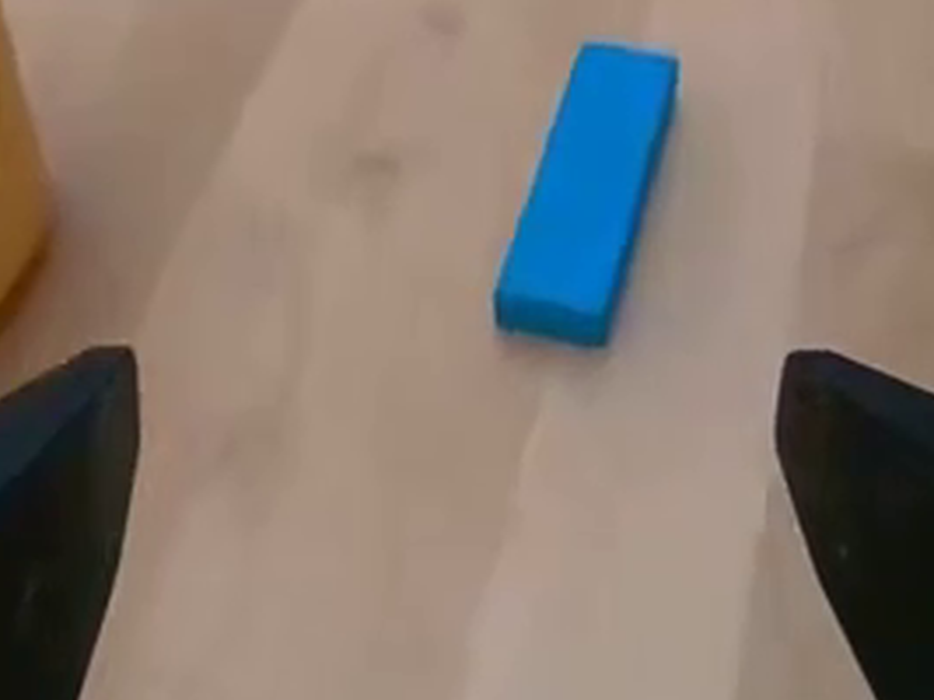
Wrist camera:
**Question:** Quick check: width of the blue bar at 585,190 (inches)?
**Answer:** 1.0 inches

